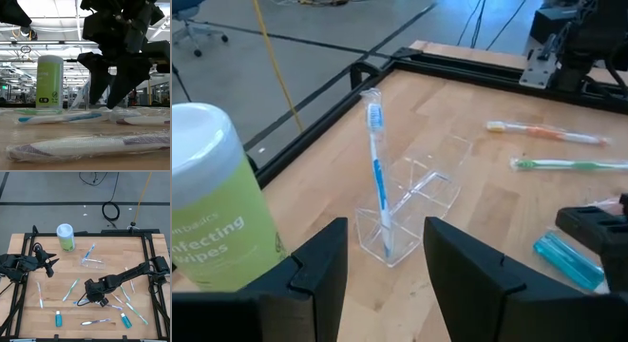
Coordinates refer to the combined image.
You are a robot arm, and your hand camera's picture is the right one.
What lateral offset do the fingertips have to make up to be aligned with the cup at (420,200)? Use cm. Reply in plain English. Seen from the wrist camera, the cup at (420,200) is offset from the fingertips by 8.2 cm right.
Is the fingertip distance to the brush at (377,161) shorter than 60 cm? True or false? true
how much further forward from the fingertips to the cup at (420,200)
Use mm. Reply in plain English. The fingertips would come level with the cup at (420,200) after a forward move of 308 mm.
